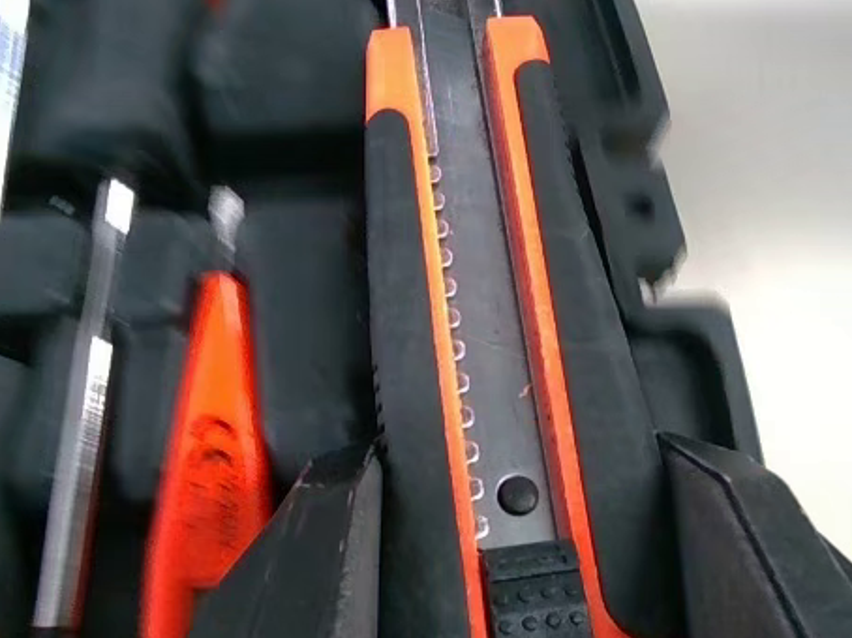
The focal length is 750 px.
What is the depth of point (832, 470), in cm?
11.5
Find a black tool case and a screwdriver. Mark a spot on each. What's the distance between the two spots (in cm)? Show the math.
Black tool case: pixel (258, 111), depth: about 11.6 cm
Screwdriver: pixel (216, 490), depth: about 9.3 cm
Offset in the image plane: about 5.7 cm
Depth offset = 11.6 - 9.3 = 2.3 cm
Distance = sqrt(offset in the image plane^2 + depth offset^2) = sqrt(5.7^2 + 2.3^2) = 6.1 cm
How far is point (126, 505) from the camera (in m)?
0.093
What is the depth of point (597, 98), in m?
0.116
